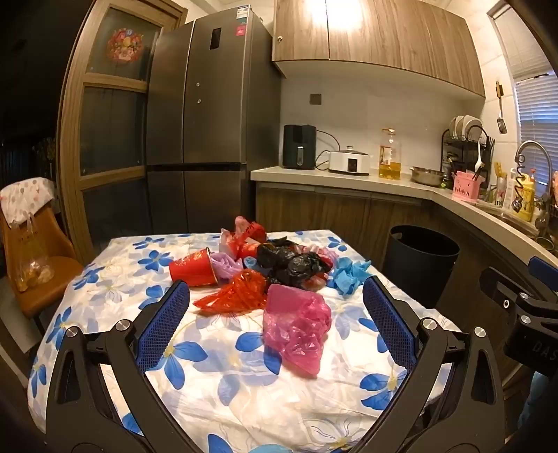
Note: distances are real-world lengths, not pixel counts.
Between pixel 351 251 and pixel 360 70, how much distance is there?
122.3cm

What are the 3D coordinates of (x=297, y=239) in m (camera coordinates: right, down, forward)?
(0.068, 0.058, 0.684)

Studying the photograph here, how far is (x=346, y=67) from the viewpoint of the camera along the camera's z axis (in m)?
1.061

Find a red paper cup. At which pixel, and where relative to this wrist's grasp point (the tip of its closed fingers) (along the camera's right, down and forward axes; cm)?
(192, 268), offset (-15.2, 5.0, 22.7)

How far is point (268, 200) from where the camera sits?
1.148 metres

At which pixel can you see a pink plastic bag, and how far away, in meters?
(296, 324), 0.249 meters

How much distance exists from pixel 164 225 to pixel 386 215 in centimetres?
132.6

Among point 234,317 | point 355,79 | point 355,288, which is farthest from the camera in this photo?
point 355,79

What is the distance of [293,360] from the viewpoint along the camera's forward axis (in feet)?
0.760

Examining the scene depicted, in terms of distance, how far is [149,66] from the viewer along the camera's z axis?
0.985 meters

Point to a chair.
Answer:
(61,268)

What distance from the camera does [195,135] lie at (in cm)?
99.9

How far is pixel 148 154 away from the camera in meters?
1.130

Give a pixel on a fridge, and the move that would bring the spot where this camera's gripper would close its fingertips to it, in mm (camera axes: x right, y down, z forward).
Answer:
[209, 122], offset (-339, -540, 828)

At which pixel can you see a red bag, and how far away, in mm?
(237, 293), 319 mm

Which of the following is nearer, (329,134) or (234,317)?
(234,317)

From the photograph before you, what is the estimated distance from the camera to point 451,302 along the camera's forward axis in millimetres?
583

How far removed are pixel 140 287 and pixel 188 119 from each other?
95.6 cm

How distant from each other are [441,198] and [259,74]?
1148 mm

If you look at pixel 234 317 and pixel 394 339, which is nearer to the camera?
pixel 394 339

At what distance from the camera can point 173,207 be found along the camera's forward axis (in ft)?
3.861

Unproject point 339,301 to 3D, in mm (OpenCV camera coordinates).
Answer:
(116, 147, 365)

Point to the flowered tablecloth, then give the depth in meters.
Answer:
(244, 394), 0.187 meters
